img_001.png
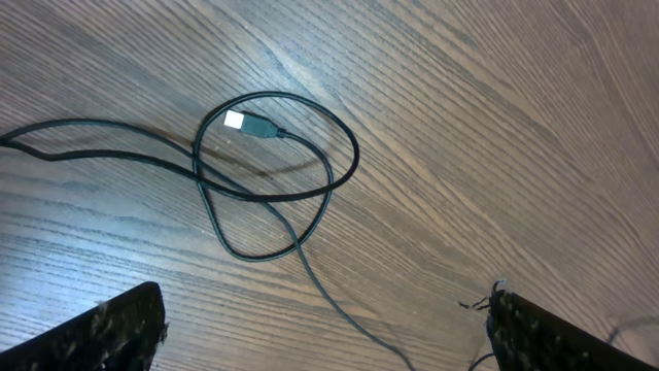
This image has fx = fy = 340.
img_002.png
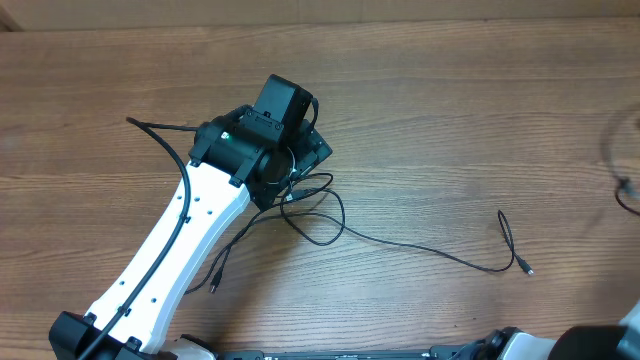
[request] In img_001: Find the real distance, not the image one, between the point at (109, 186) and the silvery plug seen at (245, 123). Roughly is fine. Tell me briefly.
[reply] 11 cm
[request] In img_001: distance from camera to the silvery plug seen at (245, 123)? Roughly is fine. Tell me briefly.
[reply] I'd estimate 27 cm.
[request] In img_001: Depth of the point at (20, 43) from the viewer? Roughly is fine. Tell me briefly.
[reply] It's 21 cm away.
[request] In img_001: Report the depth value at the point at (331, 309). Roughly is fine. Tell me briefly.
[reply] Around 35 cm.
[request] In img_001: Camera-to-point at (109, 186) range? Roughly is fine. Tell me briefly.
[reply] About 25 cm from the camera.
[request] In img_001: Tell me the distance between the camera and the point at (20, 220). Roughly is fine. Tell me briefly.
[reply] 24 cm.
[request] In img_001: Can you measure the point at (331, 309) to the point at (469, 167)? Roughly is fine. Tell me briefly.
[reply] Just about 21 cm.
